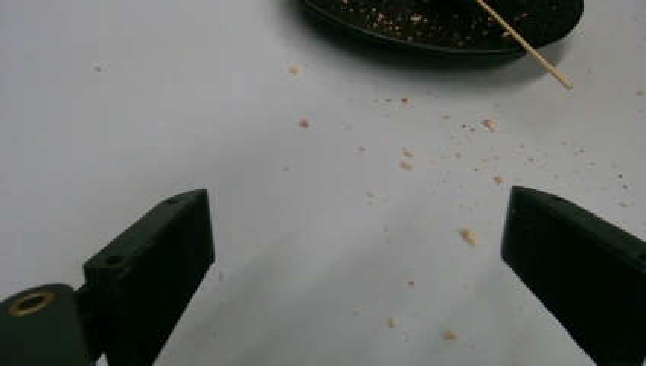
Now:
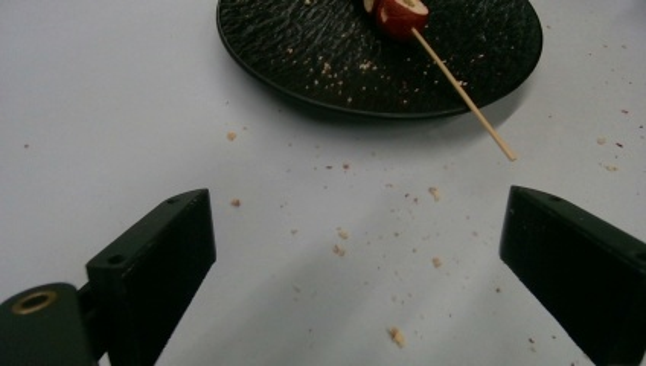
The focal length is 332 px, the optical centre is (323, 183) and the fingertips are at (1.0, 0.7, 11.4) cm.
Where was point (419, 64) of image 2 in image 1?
[466, 21]
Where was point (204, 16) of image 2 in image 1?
out of view
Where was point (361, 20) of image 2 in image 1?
out of view
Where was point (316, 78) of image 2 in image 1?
[374, 22]
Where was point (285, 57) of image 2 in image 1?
[342, 5]
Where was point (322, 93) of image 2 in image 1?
[382, 32]
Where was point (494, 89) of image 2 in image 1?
[543, 36]
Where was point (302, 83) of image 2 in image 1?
[361, 24]
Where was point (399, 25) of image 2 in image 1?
out of view
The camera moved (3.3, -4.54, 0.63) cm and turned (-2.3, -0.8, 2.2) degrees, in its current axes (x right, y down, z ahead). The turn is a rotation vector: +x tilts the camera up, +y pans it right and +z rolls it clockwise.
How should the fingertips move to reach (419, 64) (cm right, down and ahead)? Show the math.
In image 1: (466, 21)
Lens distortion: small
Corrected for the turn = (466, 21) rotated by (2.3, 0.8, -2.2) degrees = (468, -3)
Disparity in y = -3 - 64 = -67 px
Pixels from centre = -3 - 183 = -186 px
Depth = (focal length × move down - pixels from centre × move ahead) / disparity = (332 × (-4.54) - (-186) × 0.63) / (-67) = (-1507.28 - (-117.18)) / (-67) = -1390.1 / (-67) = 20.7 cm
Right of the camera = (x - centre x) × depth / focal length = (419 - 323) × 20.7 / 332 = 6.0 cm
Down from the camera = (y - centre y) × depth / focal length = (64 - 183) × 20.7 / 332 = -7.4 cm
Offset = (right, down, depth) - fingertips = (6.0, -7.4, 20.7) - (1.0, 0.7, 11.4) = (5.0, -8.1, 9.3) cm
Between the fingers? no
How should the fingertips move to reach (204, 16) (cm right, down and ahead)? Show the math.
In image 1: out of view, so can't triangulate
Depth by eye ≈ 24.4 cm
Right of the camera = (x - centre x) × depth / focal length = (204 - 323) × 24.4 / 332 = -8.7 cm
Down from the camera = (y - centre y) × depth / focal length = (16 - 183) × 24.4 / 332 = -12.3 cm
Offset = (right, down, depth) - fingertips = (-8.7, -12.3, 24.4) - (1.0, 0.7, 11.4) = (-9.7, -13.0, 13.0) cm
Between the fingers? no
